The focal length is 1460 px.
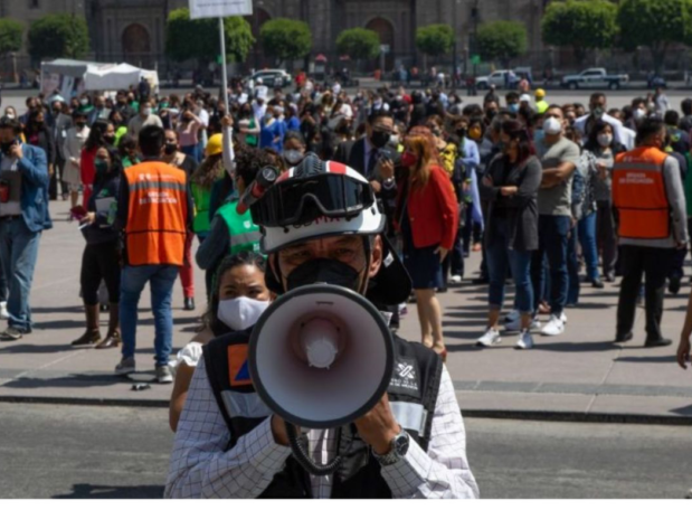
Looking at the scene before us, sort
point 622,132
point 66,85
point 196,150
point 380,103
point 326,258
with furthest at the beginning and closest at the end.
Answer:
point 66,85 → point 380,103 → point 196,150 → point 622,132 → point 326,258

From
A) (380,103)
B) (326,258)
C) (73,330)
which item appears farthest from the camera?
(380,103)

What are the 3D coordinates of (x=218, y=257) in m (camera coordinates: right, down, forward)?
(-0.70, -0.01, 7.99)

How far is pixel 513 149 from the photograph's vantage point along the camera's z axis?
36.6ft

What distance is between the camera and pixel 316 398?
2439mm

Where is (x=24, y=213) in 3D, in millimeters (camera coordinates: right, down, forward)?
(-2618, -377, 11815)

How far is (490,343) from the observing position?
1141 centimetres

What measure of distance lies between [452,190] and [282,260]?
7.78 m

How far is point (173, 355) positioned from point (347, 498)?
8605mm

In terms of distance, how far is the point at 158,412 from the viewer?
9.44 metres

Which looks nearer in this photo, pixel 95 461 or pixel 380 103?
pixel 95 461

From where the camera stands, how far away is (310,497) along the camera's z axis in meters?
2.78

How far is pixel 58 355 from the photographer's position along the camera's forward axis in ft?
36.9

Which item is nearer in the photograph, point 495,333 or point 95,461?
point 95,461

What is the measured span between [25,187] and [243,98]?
84.4ft

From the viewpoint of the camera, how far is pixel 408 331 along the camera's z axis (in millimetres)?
12241

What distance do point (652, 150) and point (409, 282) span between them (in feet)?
27.2

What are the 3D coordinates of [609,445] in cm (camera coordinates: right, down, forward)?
(153, 108, 846)

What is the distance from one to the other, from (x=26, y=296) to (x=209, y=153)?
74.8 inches

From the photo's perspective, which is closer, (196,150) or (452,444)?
(452,444)

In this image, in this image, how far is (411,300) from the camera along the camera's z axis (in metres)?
14.1

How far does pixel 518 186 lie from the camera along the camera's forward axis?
11.1 m

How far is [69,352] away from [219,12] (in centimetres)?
357
